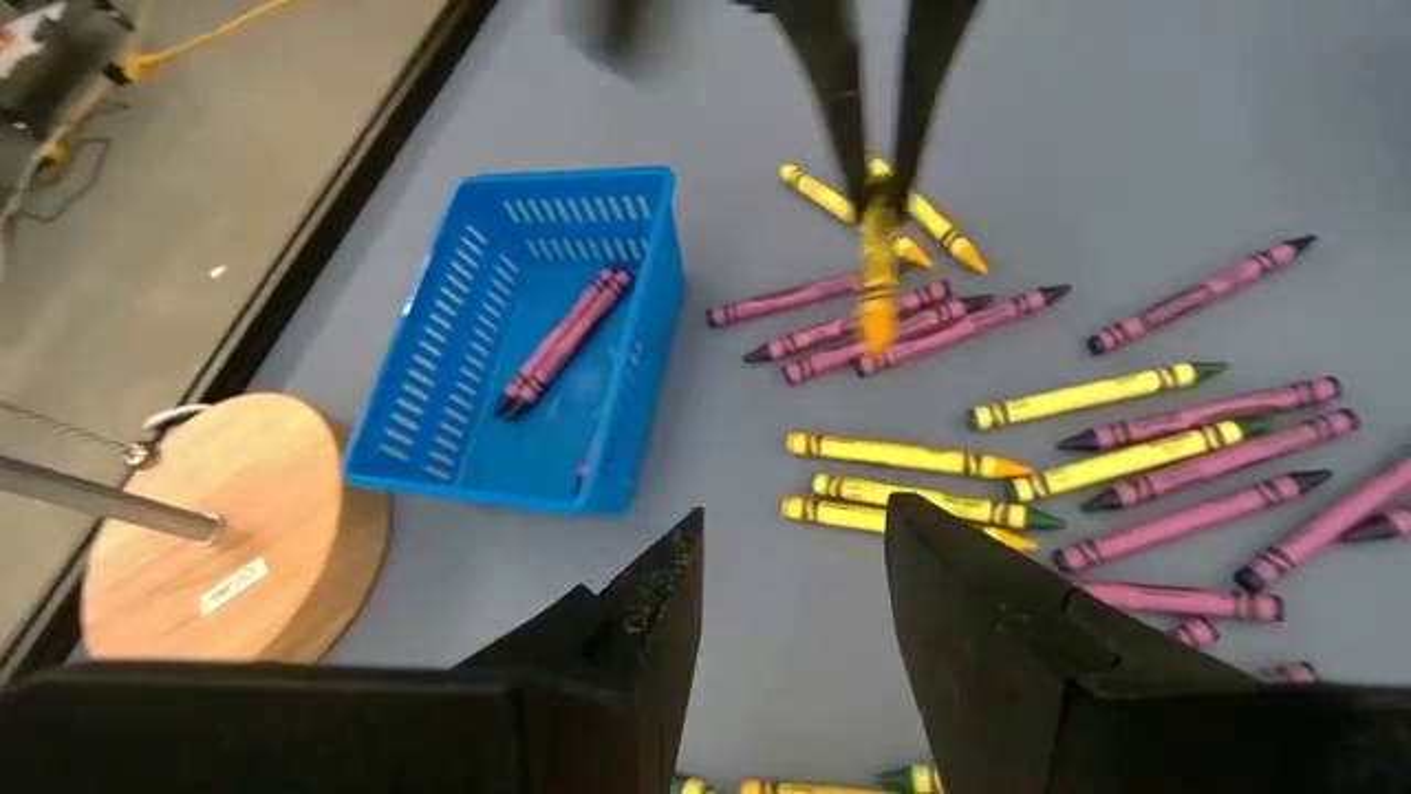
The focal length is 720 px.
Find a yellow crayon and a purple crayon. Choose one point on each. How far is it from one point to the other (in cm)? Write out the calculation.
Yellow crayon: pixel (1187, 373), depth: about 25.8 cm
Purple crayon: pixel (1271, 261), depth: about 26.7 cm
Gap across the image: about 5.8 cm
Depth gap = 26.7 - 25.8 = 0.9 cm
Total distance = sqrt(gap across the image^2 + depth gap^2) = sqrt(5.8^2 + 0.9^2) = 5.9 cm
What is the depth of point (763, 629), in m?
0.27
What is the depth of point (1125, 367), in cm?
27.1
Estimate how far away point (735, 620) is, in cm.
27.3
